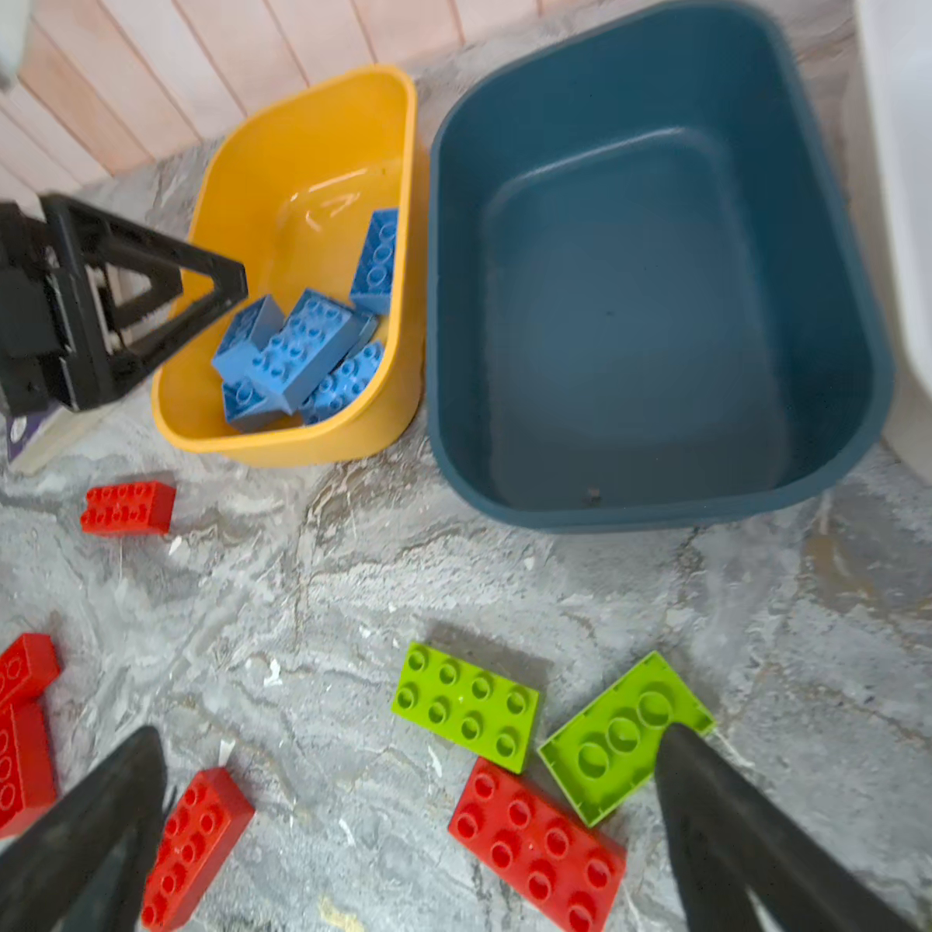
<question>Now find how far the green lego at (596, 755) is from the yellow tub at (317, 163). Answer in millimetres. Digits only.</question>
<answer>398</answer>
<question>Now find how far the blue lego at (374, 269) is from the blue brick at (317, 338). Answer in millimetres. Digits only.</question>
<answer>63</answer>
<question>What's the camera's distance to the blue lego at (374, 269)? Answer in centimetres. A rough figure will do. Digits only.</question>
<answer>33</answer>
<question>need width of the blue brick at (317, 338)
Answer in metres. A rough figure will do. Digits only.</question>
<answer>0.04</answer>
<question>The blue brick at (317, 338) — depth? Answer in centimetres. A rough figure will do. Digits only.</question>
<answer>30</answer>
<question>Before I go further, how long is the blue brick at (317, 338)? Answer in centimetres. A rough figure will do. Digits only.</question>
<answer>7</answer>
